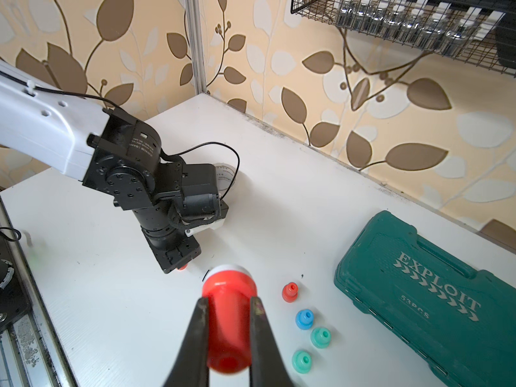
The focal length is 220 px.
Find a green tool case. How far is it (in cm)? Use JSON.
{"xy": [463, 319], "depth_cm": 32.7}
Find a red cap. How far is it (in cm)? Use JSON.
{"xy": [289, 292], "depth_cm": 37.5}
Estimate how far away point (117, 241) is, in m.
0.476
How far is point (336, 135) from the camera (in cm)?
61.8
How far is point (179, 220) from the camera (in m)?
0.312
